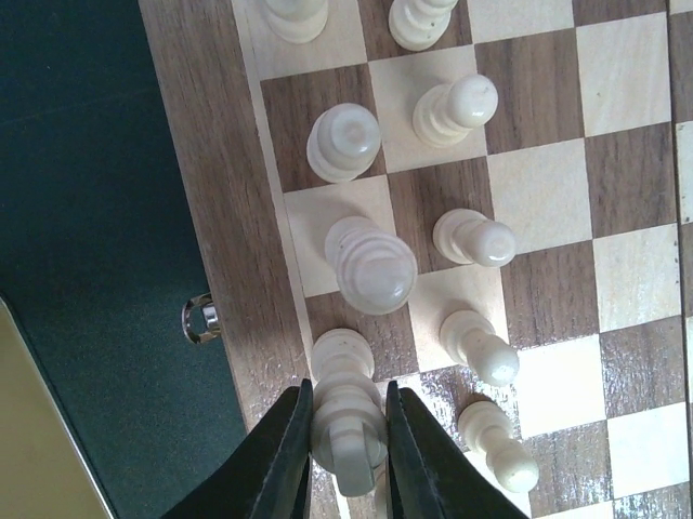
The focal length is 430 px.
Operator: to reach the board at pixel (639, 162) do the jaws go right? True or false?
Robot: true
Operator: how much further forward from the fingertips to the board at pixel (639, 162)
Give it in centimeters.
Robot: 5.6 cm
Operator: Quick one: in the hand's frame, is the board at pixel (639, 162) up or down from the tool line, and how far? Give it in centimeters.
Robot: up by 4.4 cm
